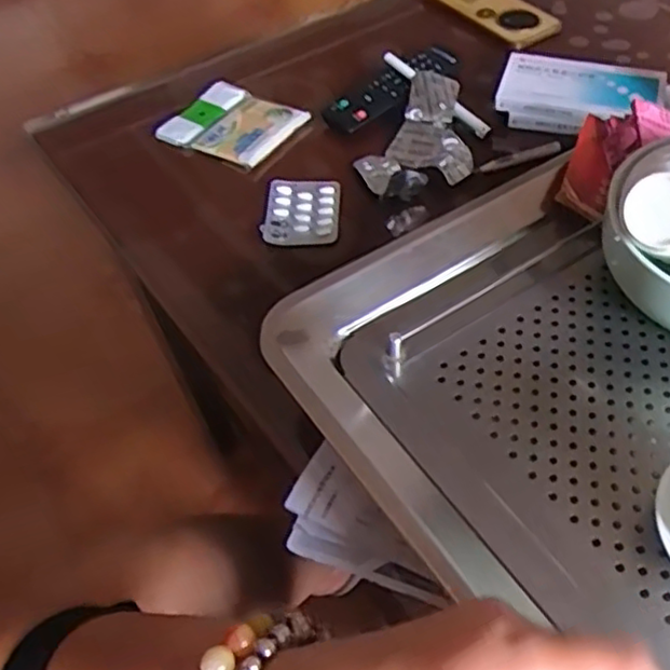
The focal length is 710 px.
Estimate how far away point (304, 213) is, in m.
0.60
